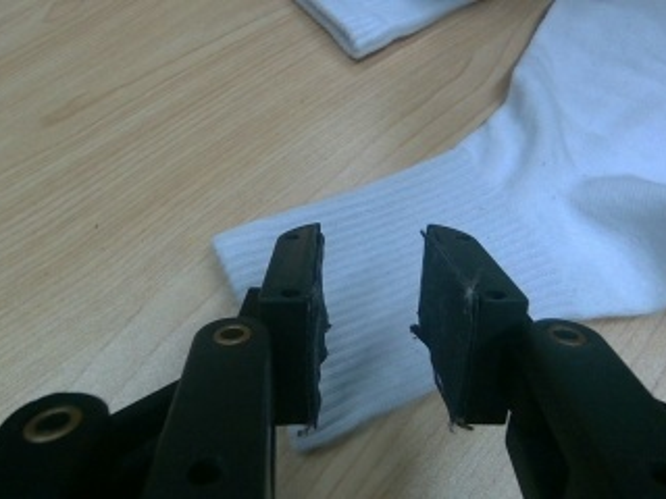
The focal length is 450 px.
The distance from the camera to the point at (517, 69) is 0.18 m.
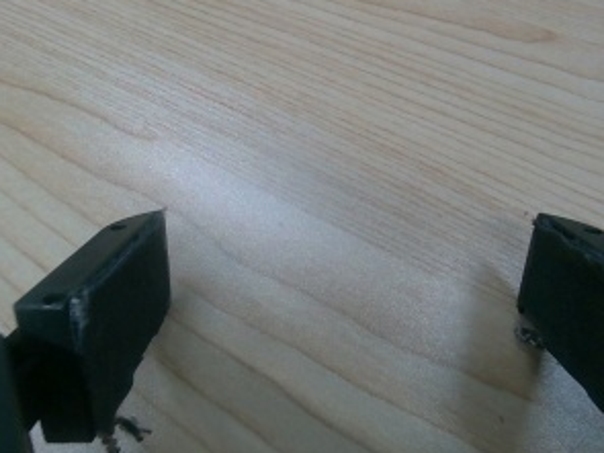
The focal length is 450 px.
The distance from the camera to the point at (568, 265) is 0.08 m.
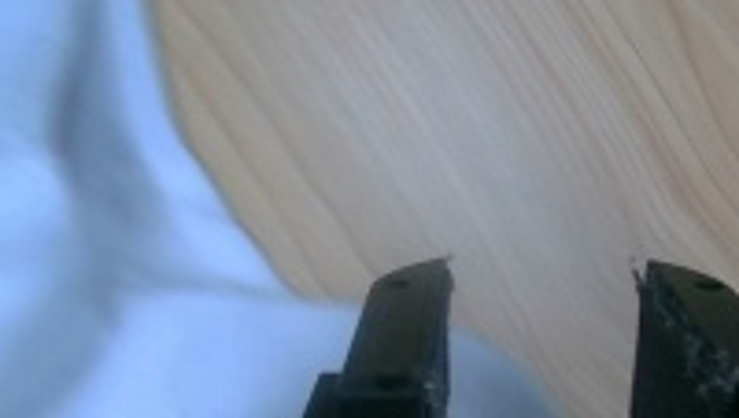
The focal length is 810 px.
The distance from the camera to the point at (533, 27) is 0.19 m.
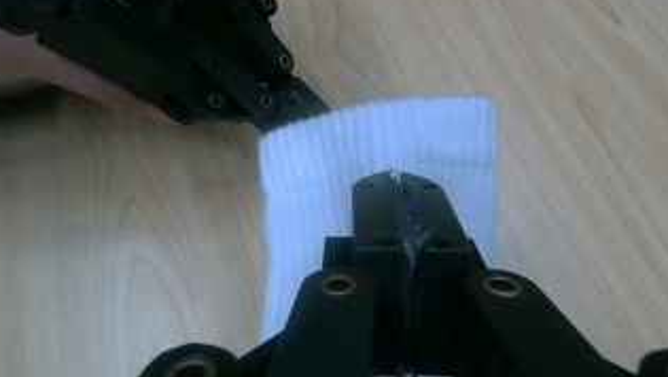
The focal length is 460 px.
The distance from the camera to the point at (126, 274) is 0.19 m.
